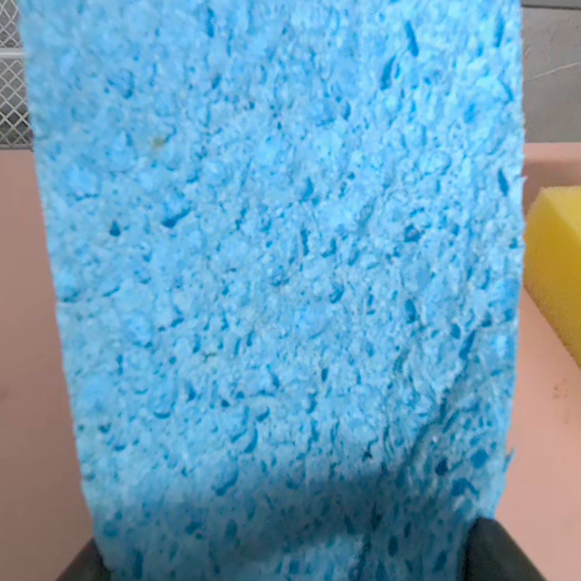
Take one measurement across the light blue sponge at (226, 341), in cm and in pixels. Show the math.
True span ≈ 5.8 cm
Opposite edges: (61, 345), (517, 334)
Apparent span = √((517 − 61)² + (345 − 334)²) = 456 px
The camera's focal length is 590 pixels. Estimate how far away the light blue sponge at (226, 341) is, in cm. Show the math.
Depth = focal length × true span ÷ apparent span = 590 × 5.8 ÷ 456 = 7.5 cm
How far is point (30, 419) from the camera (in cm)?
13.7
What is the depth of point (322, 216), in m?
0.074
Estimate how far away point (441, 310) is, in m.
0.078
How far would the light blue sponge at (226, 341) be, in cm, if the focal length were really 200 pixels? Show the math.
Depth = focal length × true span ÷ apparent span = 200 × 5.8 ÷ 456 = 2.5 cm
